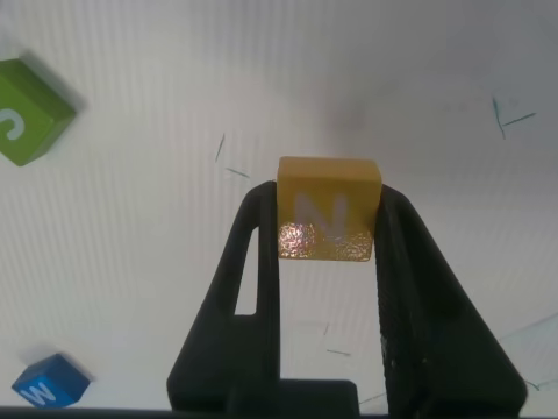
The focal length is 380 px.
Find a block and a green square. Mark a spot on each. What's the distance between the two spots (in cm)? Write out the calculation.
Block: at (329, 187), depth ≈ 11.0 cm
Green square: at (14, 111), depth ≈ 14.3 cm
Gap in the image plane ≈ 12.2 cm
Depth gap = 14.3 − 11.0 = 3.3 cm
Total distance = √(gap in the image plane² + depth gap²) = √(12.2² + 3.3²) = 12.6 cm
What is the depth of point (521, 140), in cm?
15.2
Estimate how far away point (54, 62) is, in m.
0.149
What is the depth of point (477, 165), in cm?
15.8
